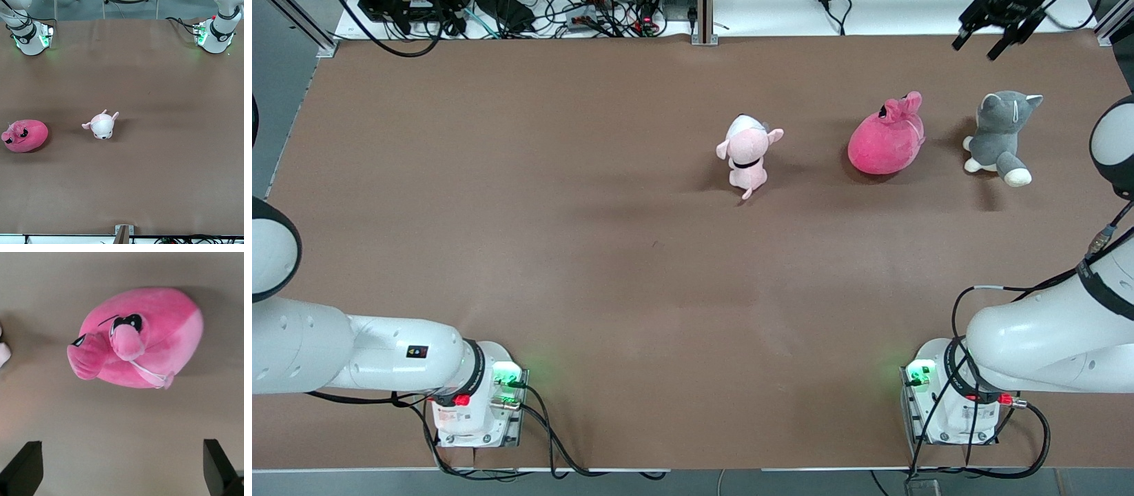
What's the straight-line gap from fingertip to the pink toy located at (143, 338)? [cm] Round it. 15
